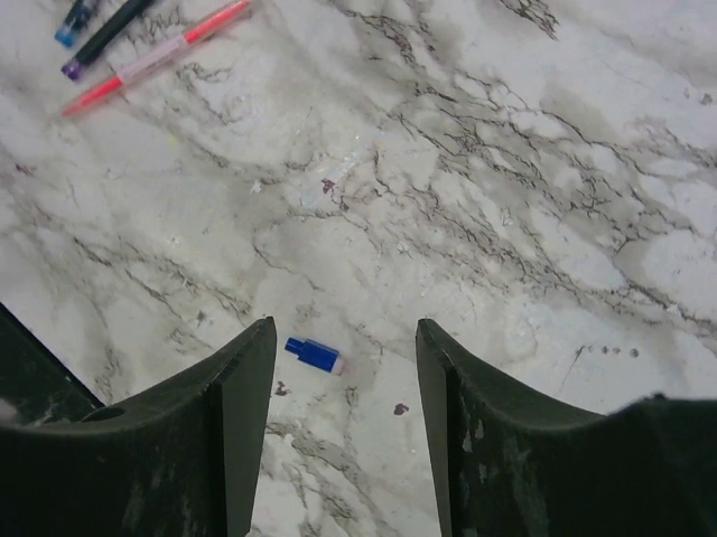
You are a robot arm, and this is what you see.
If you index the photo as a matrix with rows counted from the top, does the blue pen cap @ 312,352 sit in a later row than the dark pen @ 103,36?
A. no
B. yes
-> B
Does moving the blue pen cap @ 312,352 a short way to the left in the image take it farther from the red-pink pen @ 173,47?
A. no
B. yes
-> A
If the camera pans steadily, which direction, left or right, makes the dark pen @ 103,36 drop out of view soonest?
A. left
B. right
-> B
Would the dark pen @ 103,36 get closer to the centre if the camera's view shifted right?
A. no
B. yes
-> A
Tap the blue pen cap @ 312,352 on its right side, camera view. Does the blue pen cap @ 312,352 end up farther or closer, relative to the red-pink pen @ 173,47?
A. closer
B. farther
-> A
